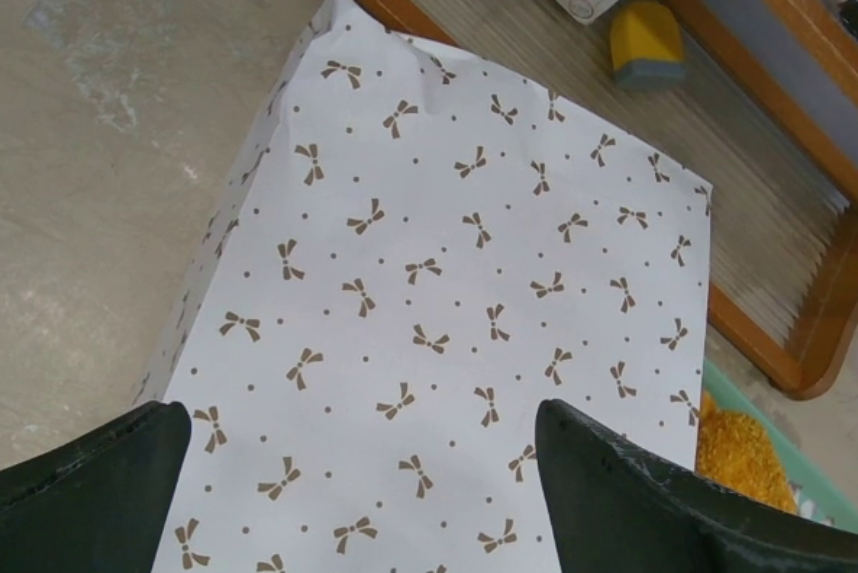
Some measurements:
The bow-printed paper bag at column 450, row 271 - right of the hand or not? Yes.
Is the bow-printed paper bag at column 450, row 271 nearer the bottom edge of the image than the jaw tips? No.
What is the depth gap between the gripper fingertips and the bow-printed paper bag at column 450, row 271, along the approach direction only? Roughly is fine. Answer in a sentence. To be level with the bow-printed paper bag at column 450, row 271, the gripper must still advance 0.13 m.
